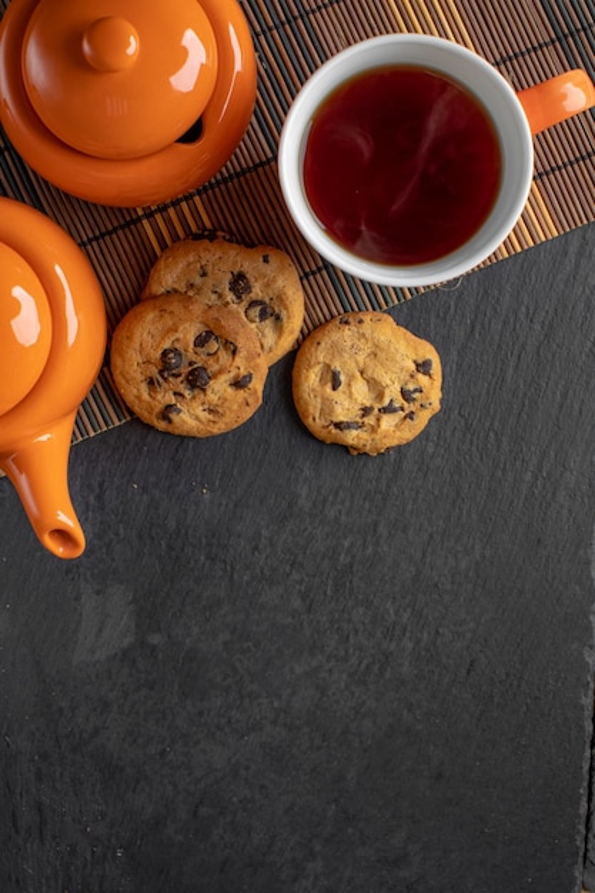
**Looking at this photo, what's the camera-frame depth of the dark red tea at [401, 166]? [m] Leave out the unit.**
0.506

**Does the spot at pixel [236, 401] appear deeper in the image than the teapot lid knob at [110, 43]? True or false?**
true

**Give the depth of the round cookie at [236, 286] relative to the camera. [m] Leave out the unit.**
0.558

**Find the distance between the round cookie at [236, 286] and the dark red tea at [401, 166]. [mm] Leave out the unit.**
90

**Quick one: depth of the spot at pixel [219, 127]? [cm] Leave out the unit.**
48.4

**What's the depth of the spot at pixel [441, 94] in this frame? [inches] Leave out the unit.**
19.8

